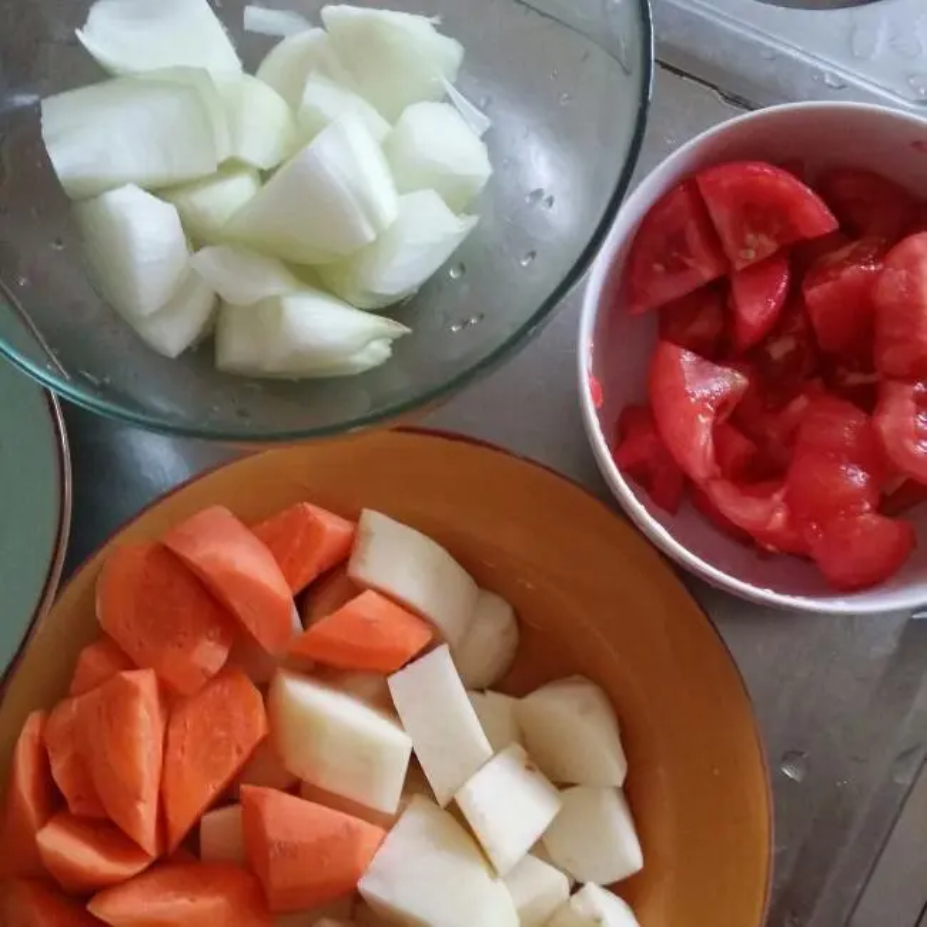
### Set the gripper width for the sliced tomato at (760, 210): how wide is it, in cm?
2.5 centimeters.

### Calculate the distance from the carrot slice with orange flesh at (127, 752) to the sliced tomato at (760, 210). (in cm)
20.5 centimeters.

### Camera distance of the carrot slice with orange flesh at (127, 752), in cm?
49.7 centimeters.

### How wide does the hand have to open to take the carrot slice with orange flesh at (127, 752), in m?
0.020 meters.

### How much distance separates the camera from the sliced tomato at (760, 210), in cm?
50.0 centimeters.

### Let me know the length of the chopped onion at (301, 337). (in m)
0.044 meters.

